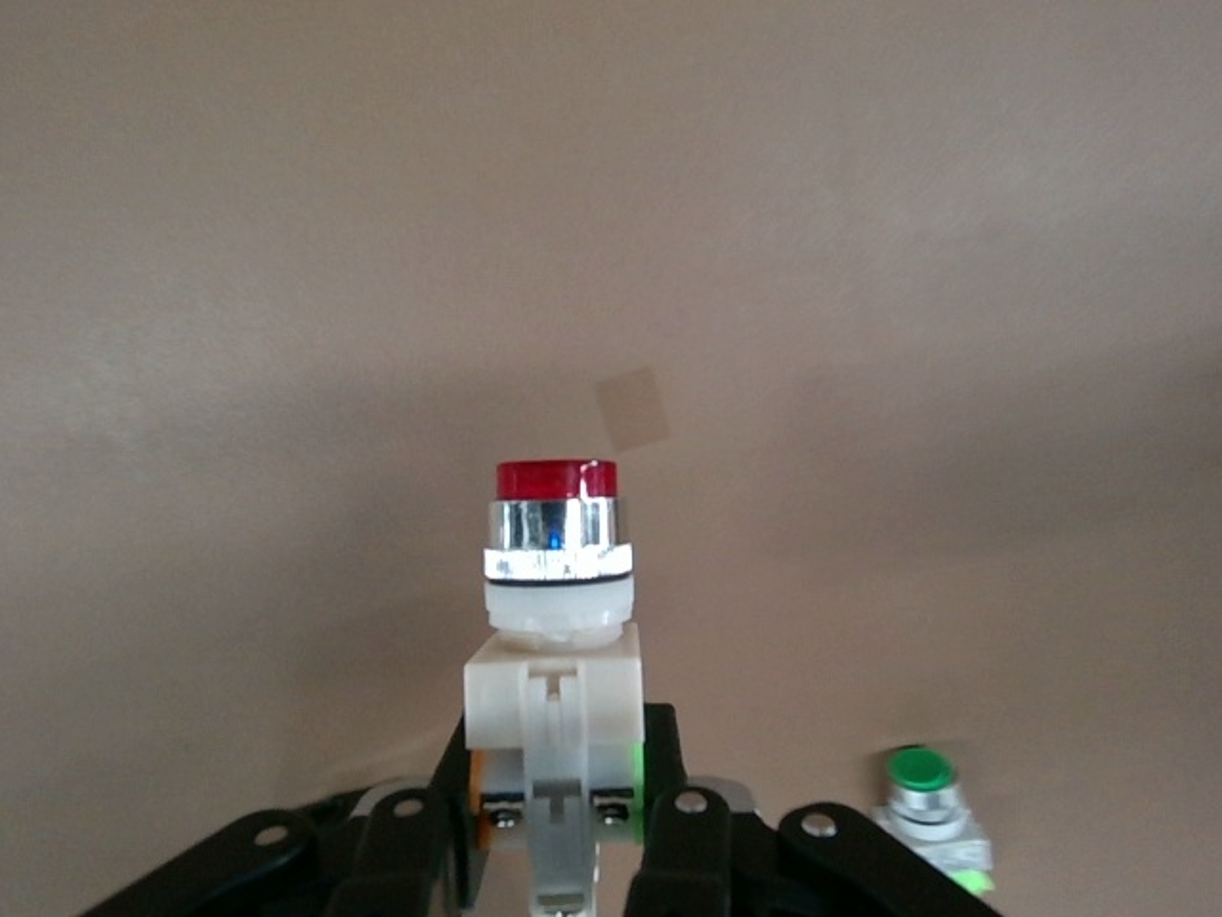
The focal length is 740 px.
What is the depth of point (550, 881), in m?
0.128
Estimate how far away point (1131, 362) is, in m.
0.285
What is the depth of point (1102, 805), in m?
0.326
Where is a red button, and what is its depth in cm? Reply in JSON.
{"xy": [554, 478], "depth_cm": 13.3}
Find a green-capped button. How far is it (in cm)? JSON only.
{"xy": [919, 768], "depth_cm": 30.7}
